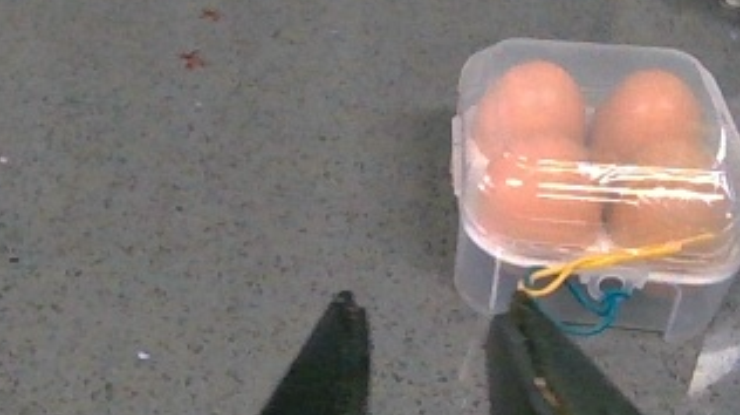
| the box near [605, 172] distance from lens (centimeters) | 31.5 |
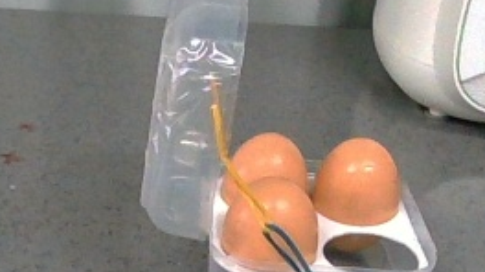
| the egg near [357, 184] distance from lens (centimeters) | 34.1 |
